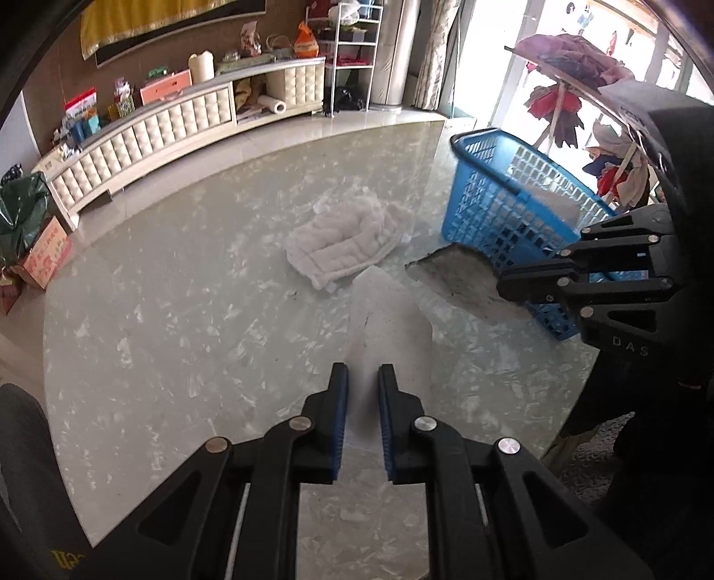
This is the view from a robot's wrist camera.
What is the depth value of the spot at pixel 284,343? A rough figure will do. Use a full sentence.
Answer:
The spot at pixel 284,343 sits 24 cm from the camera.
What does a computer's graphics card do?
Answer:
It processes and renders the images that are shown on the screen.
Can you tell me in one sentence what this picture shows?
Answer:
A gripper's black fingers reach over a grey marbled tabletop holding pale and dark cloth items and a blue plastic basket, with a long low cabinet and hanging laundry in the background.
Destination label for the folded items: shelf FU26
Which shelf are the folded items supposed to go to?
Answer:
The folded items should go to shelf FU26.
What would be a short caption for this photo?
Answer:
Grippers sorting laundry on a table
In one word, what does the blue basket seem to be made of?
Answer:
Plastic
